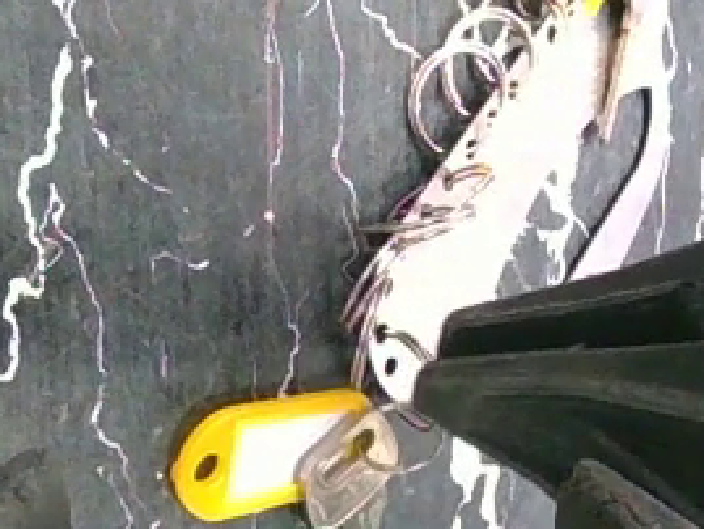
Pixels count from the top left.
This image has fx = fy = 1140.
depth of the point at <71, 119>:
17 centimeters.
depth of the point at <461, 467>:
27 centimeters.
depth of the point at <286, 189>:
21 centimeters.
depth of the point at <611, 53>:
29 centimeters.
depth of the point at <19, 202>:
17 centimeters.
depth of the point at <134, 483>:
19 centimeters.
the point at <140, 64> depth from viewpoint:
18 centimeters.
